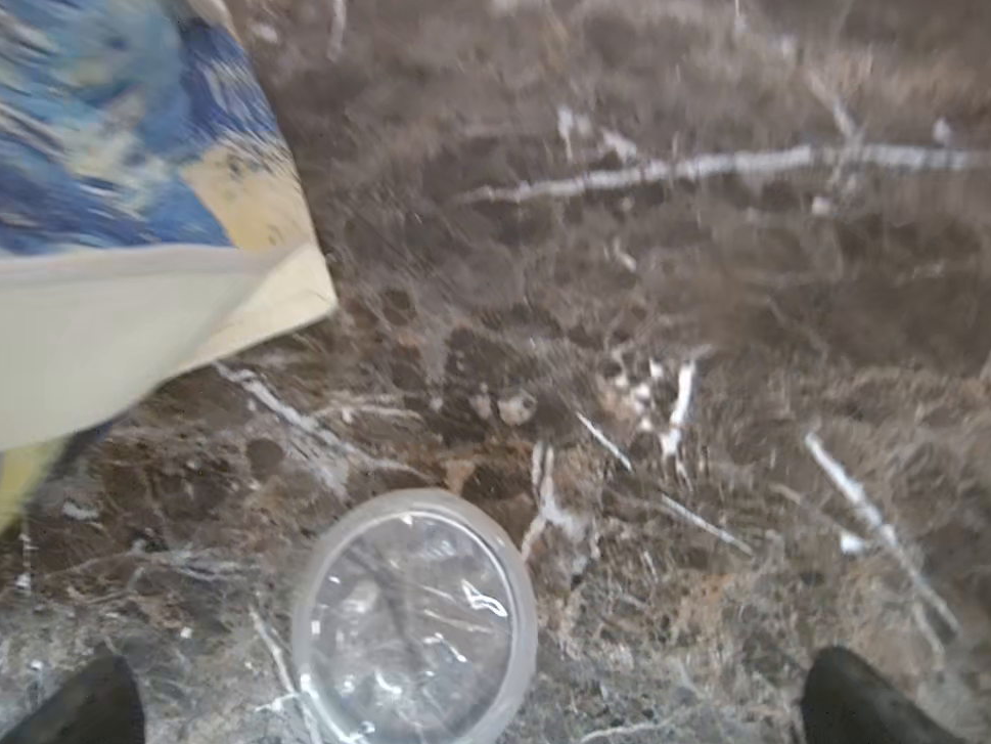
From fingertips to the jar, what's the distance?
13.3 cm.

